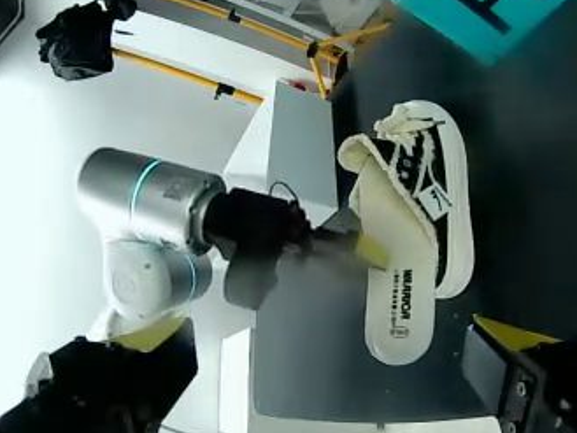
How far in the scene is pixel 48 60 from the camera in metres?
1.43

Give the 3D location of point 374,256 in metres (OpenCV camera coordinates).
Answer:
(0.084, 0.040, 0.356)

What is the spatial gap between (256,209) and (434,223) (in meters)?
0.18

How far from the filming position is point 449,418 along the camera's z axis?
323 mm

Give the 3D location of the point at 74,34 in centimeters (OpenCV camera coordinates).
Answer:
(-99.2, -78.6, 130.8)

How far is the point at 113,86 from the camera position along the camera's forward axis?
6.519 ft

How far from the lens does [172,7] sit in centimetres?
206.4

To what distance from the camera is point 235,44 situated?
7.365 ft

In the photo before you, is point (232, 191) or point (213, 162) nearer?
point (232, 191)

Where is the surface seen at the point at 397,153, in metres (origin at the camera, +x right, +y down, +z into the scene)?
(0.119, -0.069, 0.388)

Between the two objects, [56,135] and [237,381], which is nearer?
[237,381]

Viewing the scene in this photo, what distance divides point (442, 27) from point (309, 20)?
2.46 metres

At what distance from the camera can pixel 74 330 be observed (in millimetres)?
1424

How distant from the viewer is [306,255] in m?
0.39

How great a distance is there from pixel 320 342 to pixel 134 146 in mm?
1697

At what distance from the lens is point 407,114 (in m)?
0.42

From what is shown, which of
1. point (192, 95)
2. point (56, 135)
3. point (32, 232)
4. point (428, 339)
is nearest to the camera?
point (428, 339)

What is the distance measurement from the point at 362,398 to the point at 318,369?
13.8cm

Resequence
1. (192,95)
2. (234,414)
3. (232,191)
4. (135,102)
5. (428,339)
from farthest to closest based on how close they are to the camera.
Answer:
(192,95), (135,102), (234,414), (232,191), (428,339)

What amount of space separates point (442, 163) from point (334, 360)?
35.2 centimetres

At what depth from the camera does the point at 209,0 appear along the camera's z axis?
6.671 feet

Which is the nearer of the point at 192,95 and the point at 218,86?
the point at 218,86

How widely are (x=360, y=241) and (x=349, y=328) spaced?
0.769ft
